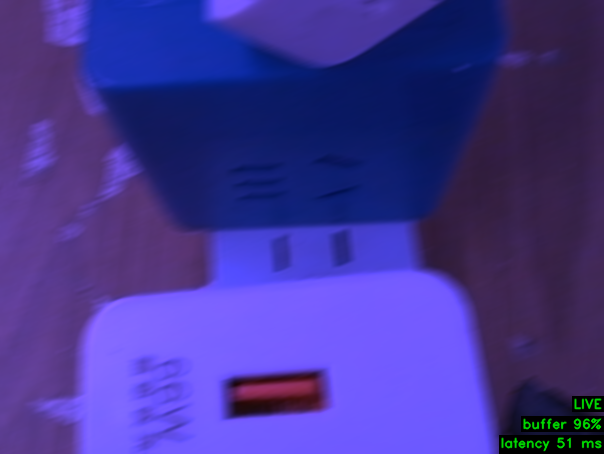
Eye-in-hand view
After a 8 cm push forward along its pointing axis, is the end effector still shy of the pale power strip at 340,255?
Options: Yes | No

No

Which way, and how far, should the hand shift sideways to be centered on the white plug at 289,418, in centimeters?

right 0.5 cm

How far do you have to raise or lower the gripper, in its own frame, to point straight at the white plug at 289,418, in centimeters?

up 1.4 cm

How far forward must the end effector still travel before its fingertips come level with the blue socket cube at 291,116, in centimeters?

2.0 cm

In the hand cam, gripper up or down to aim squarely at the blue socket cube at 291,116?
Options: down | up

up

